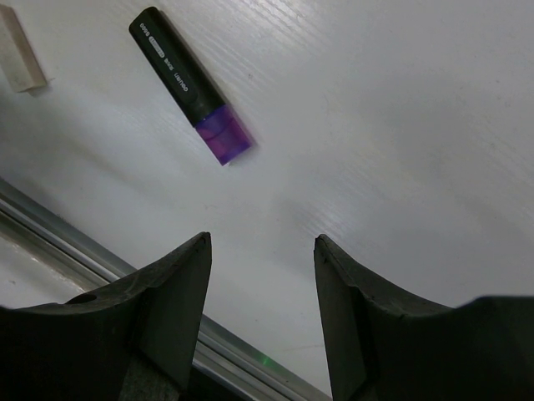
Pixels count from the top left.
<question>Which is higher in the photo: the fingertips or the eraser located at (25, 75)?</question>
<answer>the eraser located at (25, 75)</answer>
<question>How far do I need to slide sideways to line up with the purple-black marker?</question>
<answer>5.6 centimetres to the left</answer>
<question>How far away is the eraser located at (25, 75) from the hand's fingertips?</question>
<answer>21.5 centimetres</answer>
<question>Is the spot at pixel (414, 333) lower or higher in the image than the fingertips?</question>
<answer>lower</answer>
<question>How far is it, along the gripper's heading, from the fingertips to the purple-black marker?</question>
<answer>11.2 centimetres</answer>
